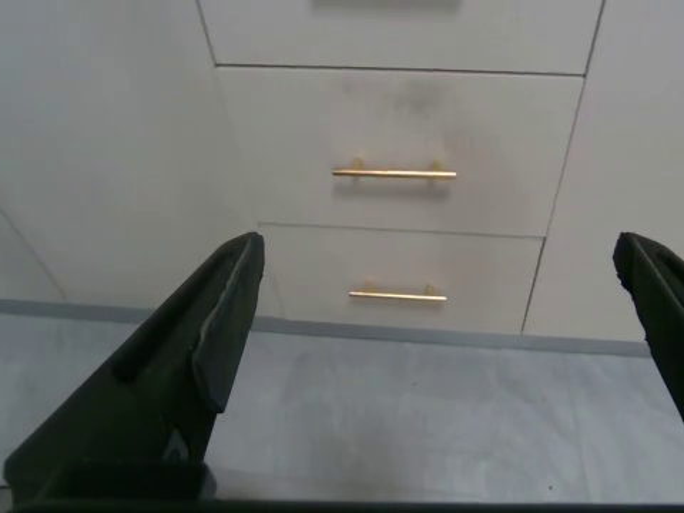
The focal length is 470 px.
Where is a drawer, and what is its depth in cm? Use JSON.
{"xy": [428, 34], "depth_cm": 47.4}
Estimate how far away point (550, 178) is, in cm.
58.7
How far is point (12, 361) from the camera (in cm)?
85.7
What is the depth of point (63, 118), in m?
0.56
